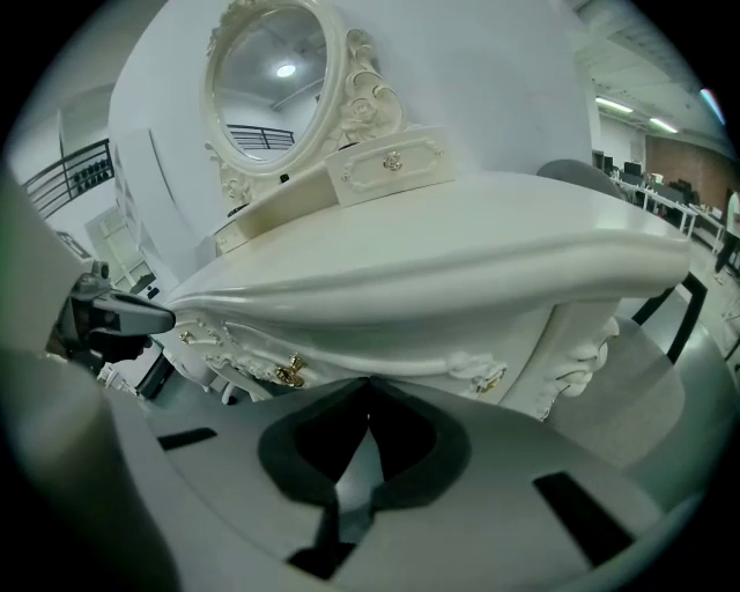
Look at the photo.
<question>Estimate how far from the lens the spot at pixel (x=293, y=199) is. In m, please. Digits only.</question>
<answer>0.398</answer>
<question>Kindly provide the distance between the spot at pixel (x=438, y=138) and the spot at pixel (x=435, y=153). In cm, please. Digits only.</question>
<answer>2.2</answer>
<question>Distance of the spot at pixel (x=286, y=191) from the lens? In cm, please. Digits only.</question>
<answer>35.6</answer>
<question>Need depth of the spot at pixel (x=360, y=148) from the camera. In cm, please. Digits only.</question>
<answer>18.3</answer>
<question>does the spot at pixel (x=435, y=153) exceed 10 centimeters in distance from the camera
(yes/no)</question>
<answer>yes</answer>
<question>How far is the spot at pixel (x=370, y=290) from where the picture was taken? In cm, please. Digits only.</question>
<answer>5.3</answer>
